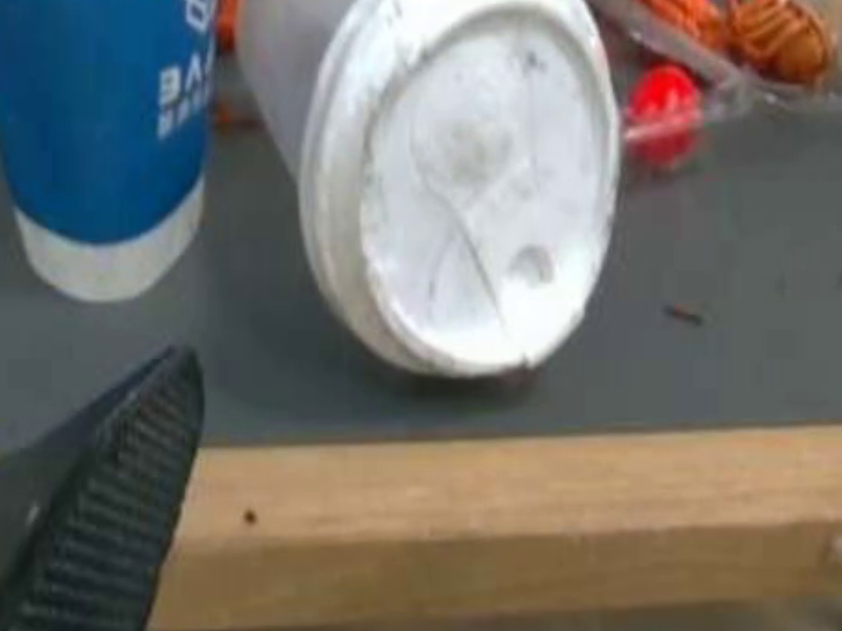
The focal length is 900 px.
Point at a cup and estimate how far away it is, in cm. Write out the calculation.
Location: (432, 86)
Endpoints: (298, 187), (608, 83)
Size in the image = √((608 − 298)² + (187 − 83)²) = 327 px
True size ≈ 7.6 cm
Distance from the camera = focal length × true size / size in the image = 900 × 7.6 / 327 = 20.9 cm
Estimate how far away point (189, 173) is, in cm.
25.8
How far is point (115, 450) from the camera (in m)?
0.093
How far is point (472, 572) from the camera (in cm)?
20.6
